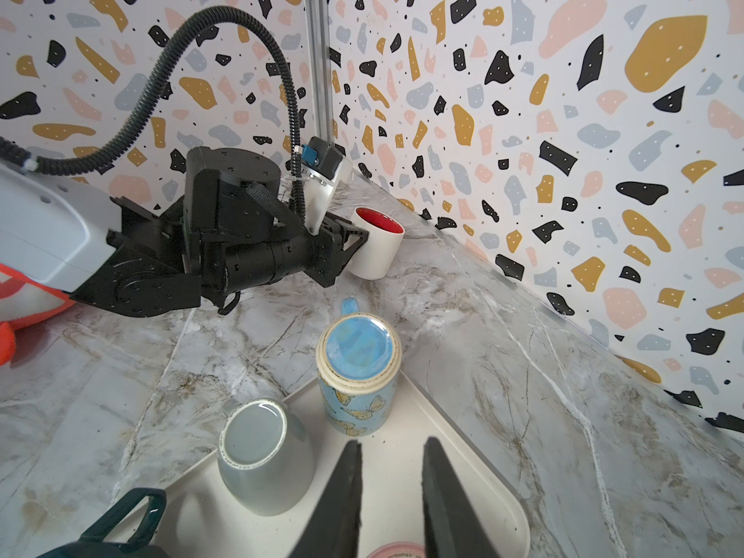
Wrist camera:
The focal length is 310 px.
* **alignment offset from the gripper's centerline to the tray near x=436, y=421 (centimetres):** right 5.0 / down 22.3
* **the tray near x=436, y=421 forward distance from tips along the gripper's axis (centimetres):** 20.1
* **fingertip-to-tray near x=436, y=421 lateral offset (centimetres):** right 5.0
